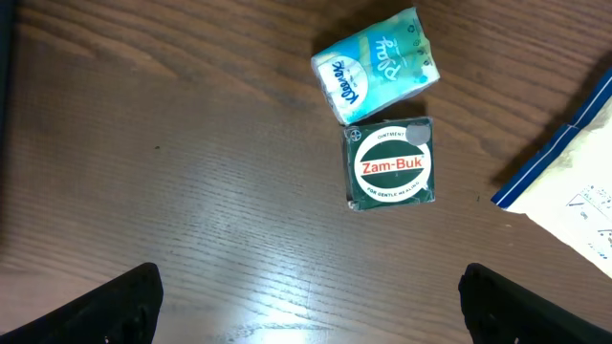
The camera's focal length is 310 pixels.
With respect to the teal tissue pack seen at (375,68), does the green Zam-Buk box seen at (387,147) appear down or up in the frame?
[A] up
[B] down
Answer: [B]
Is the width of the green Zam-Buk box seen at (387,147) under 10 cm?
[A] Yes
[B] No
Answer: [A]
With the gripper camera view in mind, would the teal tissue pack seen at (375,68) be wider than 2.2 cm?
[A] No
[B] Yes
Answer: [B]
